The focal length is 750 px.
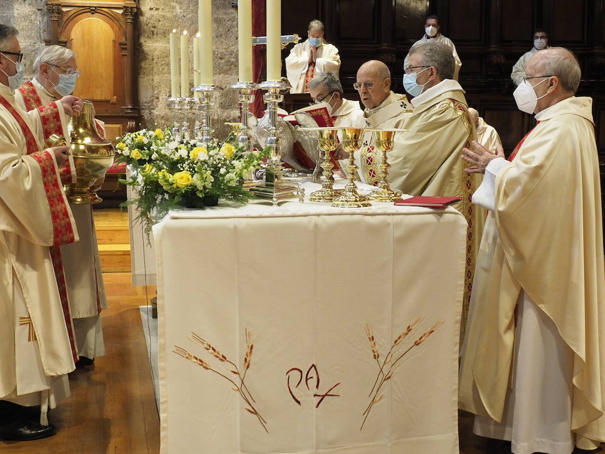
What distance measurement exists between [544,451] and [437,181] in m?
1.29

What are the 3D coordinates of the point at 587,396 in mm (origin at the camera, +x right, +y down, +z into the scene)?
(1117, 664, 2954)

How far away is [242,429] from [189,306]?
1.57ft

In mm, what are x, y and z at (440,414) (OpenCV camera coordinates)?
(510, 692, 2785)

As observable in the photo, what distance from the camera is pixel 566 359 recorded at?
2997mm

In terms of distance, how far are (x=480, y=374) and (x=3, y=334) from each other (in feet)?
6.56

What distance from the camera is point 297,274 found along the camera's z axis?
2576 mm

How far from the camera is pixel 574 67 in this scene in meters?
3.03

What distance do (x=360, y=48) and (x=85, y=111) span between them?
6.83 m

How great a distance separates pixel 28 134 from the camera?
129 inches

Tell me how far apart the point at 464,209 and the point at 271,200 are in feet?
4.43

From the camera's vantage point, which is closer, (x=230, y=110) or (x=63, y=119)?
(x=63, y=119)

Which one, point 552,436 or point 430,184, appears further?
point 430,184

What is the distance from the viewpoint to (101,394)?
3.94 m

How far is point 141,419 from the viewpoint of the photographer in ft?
11.9

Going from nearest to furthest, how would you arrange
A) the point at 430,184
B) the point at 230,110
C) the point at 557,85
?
the point at 557,85 < the point at 430,184 < the point at 230,110

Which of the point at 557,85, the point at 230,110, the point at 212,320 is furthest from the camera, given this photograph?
the point at 230,110

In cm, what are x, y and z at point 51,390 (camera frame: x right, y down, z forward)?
(-111, 72, 335)

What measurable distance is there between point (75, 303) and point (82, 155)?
91 cm

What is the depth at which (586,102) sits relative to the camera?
3030 mm

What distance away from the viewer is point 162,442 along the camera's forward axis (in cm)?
253

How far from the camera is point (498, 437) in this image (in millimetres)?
3158

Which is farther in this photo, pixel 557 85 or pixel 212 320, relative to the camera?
pixel 557 85
